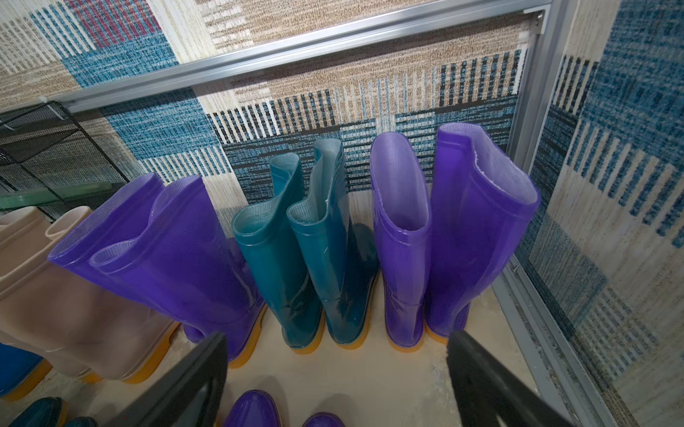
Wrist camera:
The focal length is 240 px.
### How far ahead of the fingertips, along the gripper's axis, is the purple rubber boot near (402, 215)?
It's 12 centimetres.

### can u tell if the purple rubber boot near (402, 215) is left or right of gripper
Looks like right.

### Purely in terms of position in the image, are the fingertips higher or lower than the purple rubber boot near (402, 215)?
The fingertips are lower in the image.

